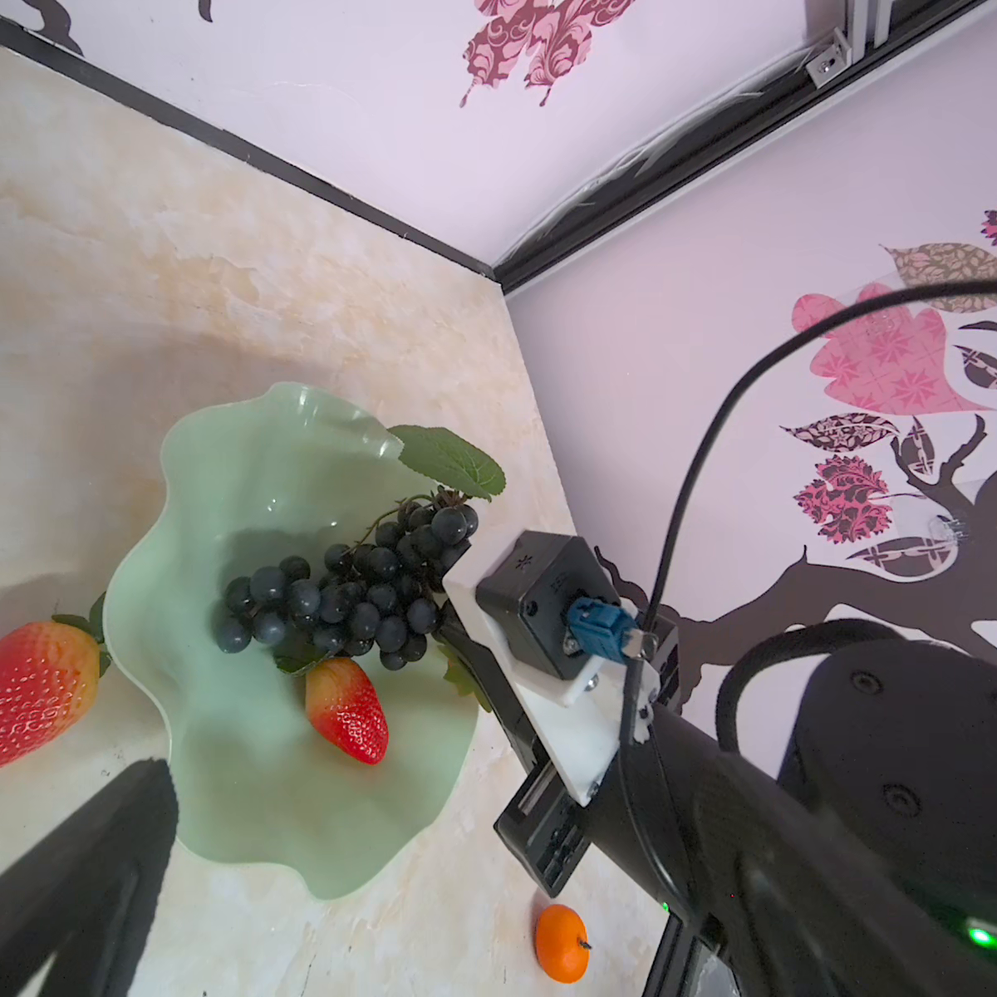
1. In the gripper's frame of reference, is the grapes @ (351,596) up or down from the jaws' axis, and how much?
Down by 10.5cm.
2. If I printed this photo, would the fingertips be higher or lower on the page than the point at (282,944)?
Higher.
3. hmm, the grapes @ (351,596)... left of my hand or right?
Left.
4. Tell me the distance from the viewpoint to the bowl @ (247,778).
About 26.3cm.
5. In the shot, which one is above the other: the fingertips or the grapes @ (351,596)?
The grapes @ (351,596).
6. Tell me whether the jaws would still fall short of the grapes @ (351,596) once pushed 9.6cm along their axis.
Yes.
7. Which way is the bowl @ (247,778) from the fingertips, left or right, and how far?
Left by 8.5cm.
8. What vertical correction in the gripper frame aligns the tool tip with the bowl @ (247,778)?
Down by 15.0cm.
